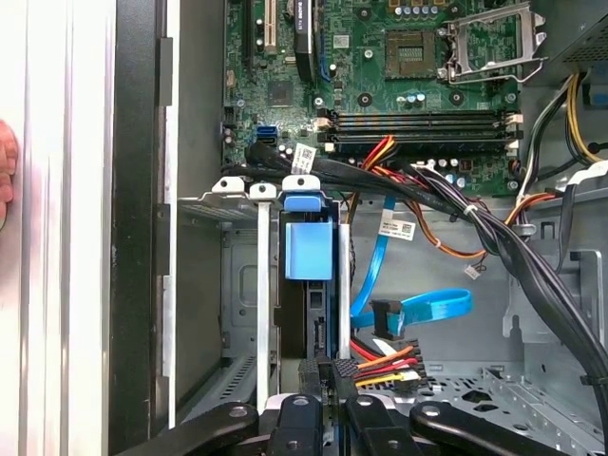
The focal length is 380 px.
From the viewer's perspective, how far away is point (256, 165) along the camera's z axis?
27.9 centimetres

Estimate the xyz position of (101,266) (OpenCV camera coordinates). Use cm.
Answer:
(-18.5, 3.2, 34.5)

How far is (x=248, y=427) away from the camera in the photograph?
100 millimetres

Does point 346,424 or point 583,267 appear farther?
point 583,267

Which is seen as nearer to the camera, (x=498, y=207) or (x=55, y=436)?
(x=498, y=207)

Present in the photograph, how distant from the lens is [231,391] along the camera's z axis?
0.230 metres

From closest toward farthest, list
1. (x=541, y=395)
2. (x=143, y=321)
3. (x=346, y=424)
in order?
(x=346, y=424)
(x=143, y=321)
(x=541, y=395)

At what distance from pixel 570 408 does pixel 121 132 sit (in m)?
0.312

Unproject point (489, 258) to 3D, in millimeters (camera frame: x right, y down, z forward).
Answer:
(157, 22, 314)

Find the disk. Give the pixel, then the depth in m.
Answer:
(314,313), 0.176 m

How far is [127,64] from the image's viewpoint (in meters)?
0.165

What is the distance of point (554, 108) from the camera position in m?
0.294

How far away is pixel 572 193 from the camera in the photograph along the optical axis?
0.229 m

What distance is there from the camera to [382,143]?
24.7 cm

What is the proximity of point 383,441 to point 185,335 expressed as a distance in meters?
0.157

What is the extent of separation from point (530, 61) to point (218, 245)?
0.930ft

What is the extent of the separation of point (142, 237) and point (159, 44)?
0.087 metres

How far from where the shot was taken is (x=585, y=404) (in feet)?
0.763
